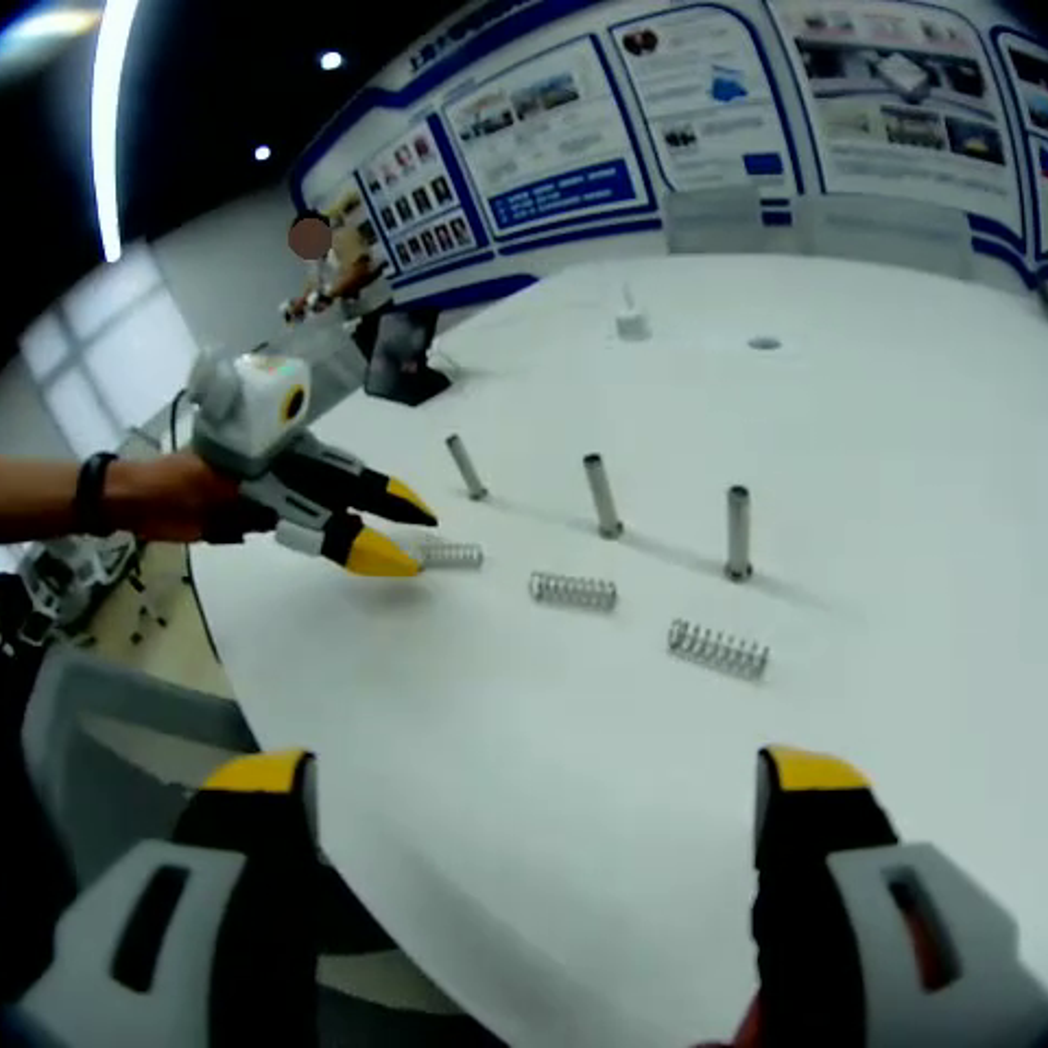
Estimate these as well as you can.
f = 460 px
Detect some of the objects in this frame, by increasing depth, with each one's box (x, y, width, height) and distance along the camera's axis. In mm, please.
- metal cylindrical rod: [725, 485, 28, 96], 212 mm
- metal spring: [666, 618, 103, 61], 219 mm
- metal spring: [528, 572, 90, 39], 260 mm
- metal cylindrical rod: [583, 454, 39, 85], 291 mm
- metal spring: [417, 541, 68, 27], 331 mm
- blue white poster board: [358, 120, 122, 155], 2582 mm

